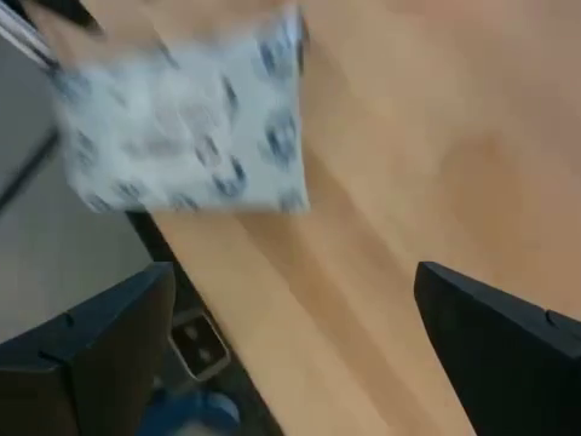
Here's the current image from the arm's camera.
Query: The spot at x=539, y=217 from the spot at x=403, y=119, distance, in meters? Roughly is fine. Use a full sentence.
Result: The spot at x=403, y=119 lies at a distance from the spot at x=539, y=217 of about 0.10 metres.
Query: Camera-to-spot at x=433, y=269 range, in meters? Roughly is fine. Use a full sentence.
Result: The camera's distance to the spot at x=433, y=269 comes out to 0.10 metres.
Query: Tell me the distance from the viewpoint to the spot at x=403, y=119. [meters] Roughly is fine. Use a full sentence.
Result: The z-distance from the camera to the spot at x=403, y=119 is 0.26 metres.
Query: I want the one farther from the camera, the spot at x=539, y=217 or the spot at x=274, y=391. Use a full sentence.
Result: Of the spot at x=539, y=217 and the spot at x=274, y=391, the more remote from the camera is the spot at x=274, y=391.
